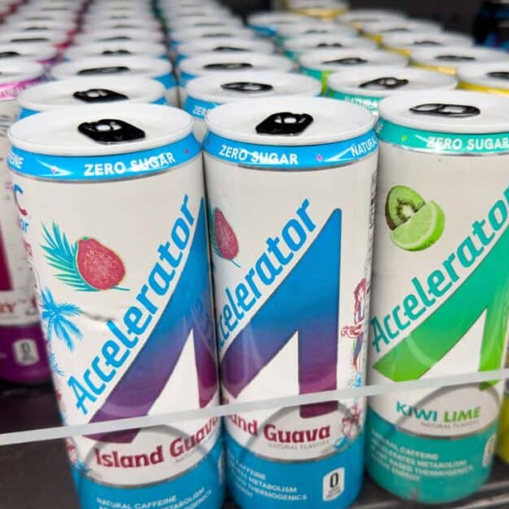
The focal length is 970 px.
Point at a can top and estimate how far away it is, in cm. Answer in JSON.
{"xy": [99, 130], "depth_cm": 31.5}
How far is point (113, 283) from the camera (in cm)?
30.7
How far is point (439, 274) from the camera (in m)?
0.338
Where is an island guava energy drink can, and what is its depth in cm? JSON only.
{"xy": [273, 307], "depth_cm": 32.7}
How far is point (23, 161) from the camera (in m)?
0.302
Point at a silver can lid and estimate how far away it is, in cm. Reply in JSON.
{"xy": [289, 115], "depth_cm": 33.3}
